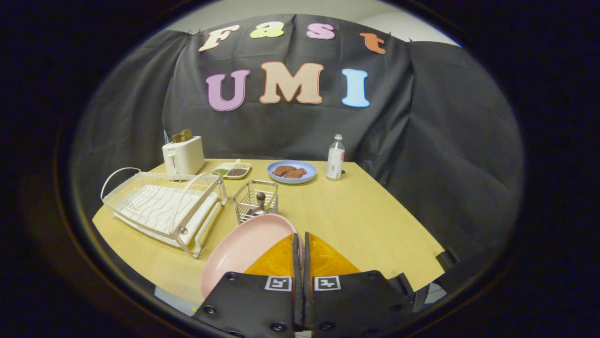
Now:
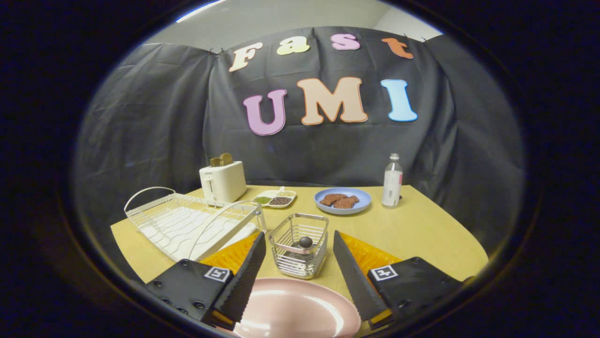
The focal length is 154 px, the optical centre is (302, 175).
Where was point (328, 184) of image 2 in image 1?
[280, 157]
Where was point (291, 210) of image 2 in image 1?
[246, 180]
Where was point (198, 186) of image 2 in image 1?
[160, 161]
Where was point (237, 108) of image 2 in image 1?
[200, 85]
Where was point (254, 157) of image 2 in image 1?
[211, 132]
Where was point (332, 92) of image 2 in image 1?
[292, 75]
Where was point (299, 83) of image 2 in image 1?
[263, 65]
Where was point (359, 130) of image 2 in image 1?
[313, 111]
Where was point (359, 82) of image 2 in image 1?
[321, 68]
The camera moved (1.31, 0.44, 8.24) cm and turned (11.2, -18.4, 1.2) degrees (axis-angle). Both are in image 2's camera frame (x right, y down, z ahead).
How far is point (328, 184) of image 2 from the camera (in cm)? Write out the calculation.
Match in image 1: (280, 157)
Lens distortion: small
With the camera's turn undone = (280, 157) rotated by (-11.2, 18.4, -1.2) degrees = (330, 187)
Disparity in y = 187 - 184 = 3 px, too small to triangulate
Depth by eye ≈ 83.7 cm
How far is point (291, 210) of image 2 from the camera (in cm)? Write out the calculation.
Match in image 1: (246, 180)
Lens distortion: too large to triangulate
Depth by eye ≈ 52.0 cm
